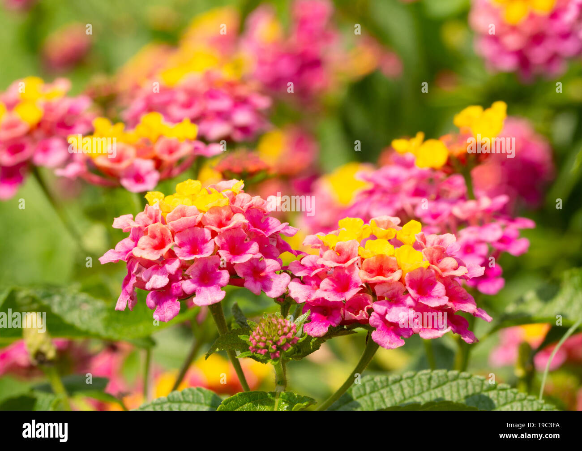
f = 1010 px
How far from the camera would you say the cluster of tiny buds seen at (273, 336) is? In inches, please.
Approx. 7.5 inches
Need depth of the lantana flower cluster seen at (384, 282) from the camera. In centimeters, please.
Approx. 19.3 centimeters
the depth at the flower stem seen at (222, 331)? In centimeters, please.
Approx. 20.4 centimeters
